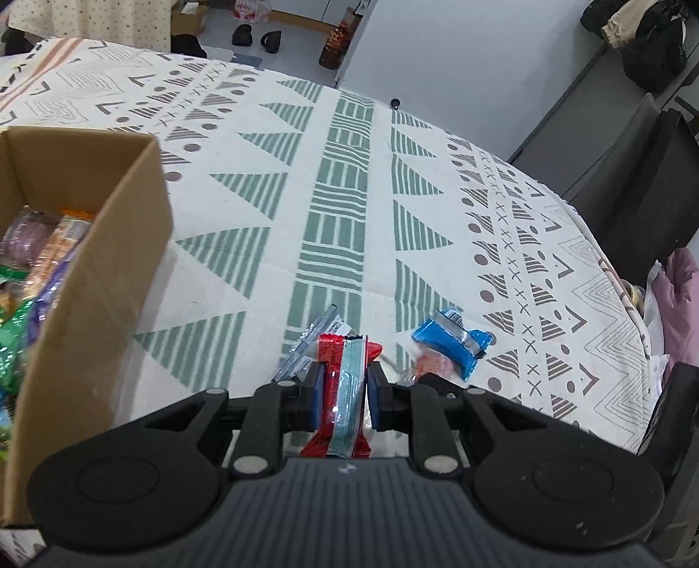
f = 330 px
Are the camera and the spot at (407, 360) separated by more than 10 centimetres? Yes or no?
Yes
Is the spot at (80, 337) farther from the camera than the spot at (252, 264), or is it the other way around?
The spot at (252, 264)
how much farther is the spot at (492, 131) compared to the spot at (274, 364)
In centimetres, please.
108.0 centimetres
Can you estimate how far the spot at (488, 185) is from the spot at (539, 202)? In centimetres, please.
12.2 centimetres
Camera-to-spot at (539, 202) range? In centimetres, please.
45.3 centimetres
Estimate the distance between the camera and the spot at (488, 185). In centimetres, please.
41.5 centimetres
